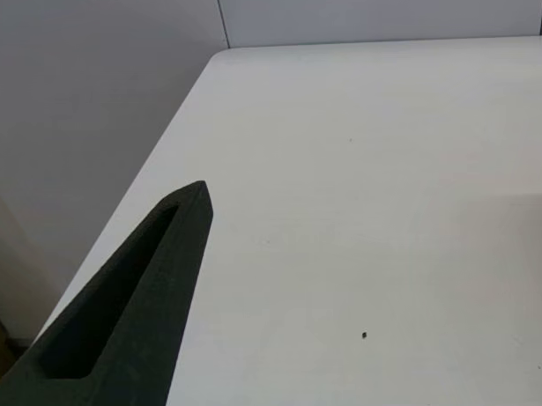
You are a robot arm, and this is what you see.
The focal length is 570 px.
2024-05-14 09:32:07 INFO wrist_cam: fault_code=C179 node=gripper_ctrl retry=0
How far does the point at 537,143 lie from the point of view of this shot? I need it in inches. Just the number. 19.6
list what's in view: dark gripper finger, white tabletop, small dark speck, grey panels
Compute the depth of the point at 54,159 in camera coordinates. I need it in inches. Just the number. 37.5
Identify the one closer to the camera: the point at 396,74 or the point at 419,219. point at 419,219
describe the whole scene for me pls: A mostly bare white tabletop fills the view, with grey panels behind it and to the left. A dark, pointed gripper finger with a hollow slot comes in from the lower left. There's a small dark speck on the surface, and a faint shadow near the right edge.
Give me the range from the camera to the white table at 391,250. I need it in inches. Just the number. 16.4
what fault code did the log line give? The fault code in the log is C179.
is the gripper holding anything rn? No, nothing in it.
